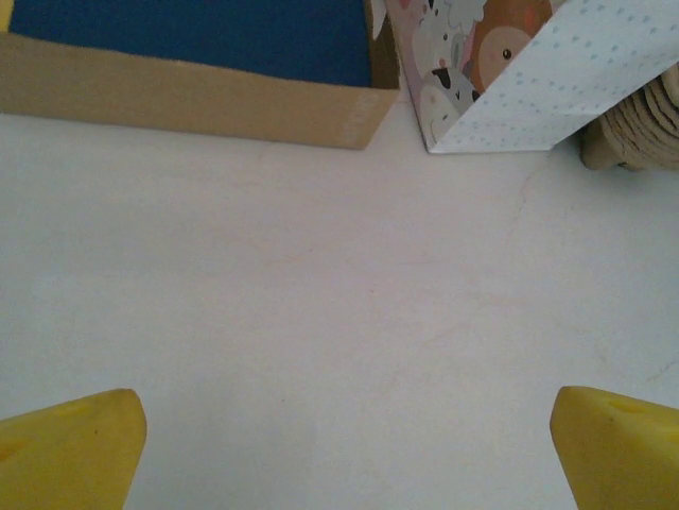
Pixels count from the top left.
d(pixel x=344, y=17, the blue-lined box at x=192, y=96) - 131 mm.
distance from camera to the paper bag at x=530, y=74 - 220 mm.
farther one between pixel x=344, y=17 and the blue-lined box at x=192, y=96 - Pixel x=344, y=17.
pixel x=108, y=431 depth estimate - 82 mm.
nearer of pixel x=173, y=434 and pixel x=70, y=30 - Pixel x=173, y=434.
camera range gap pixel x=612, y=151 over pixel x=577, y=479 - 214 mm.
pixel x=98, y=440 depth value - 79 mm.
